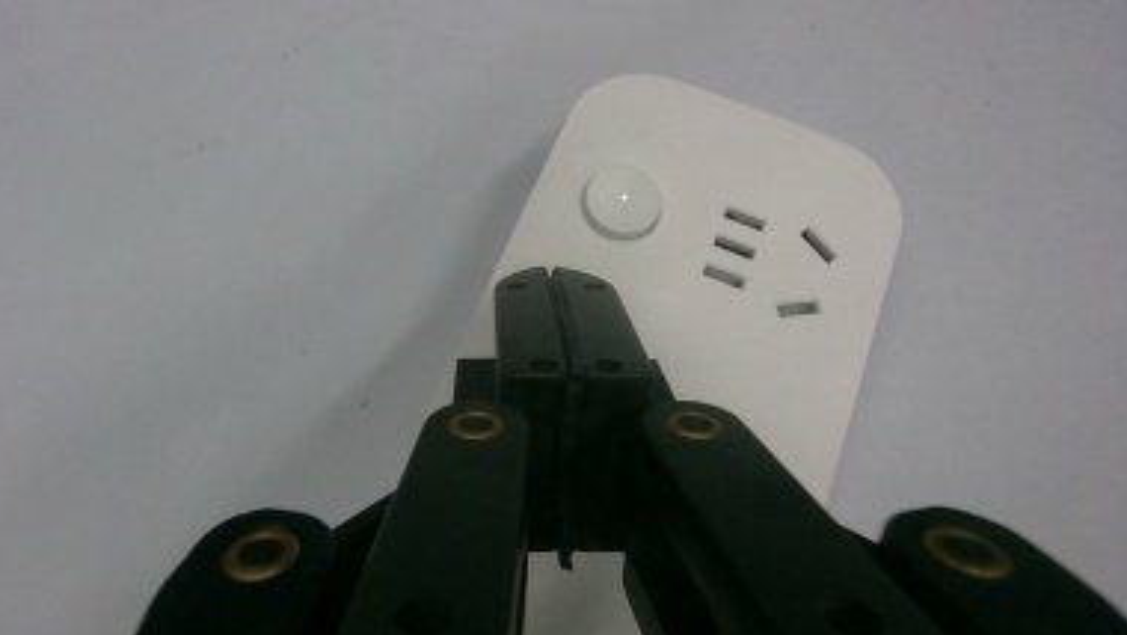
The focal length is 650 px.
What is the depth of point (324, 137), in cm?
16.4
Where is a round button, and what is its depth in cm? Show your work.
Pixel: (618, 203)
Edges: (582, 201), (659, 201)
Apparent size = 659 - 582 = 77 px
Real size ~ 1.5 cm
Depth = focal length * real size / apparent size = 650 * 1.5 / 77 = 12.7 cm
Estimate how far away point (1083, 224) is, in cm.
15.9
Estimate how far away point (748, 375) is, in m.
0.115
